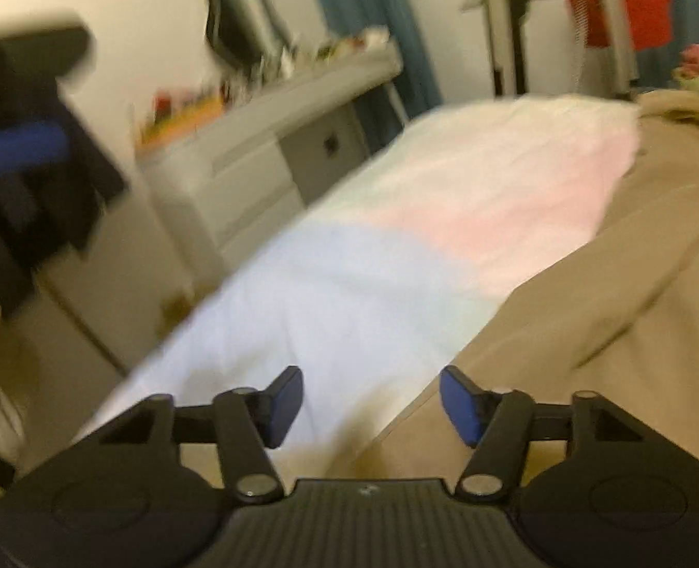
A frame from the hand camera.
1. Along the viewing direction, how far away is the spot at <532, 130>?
45.8 centimetres from the camera.
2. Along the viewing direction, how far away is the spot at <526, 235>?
31.7 centimetres from the camera.
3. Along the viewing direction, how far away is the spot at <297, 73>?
125.5 centimetres from the camera.
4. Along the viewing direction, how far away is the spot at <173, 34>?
114.0 centimetres from the camera.
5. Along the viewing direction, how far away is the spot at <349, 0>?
151.4 centimetres from the camera.
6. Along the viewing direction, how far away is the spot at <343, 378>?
26.6 centimetres from the camera.
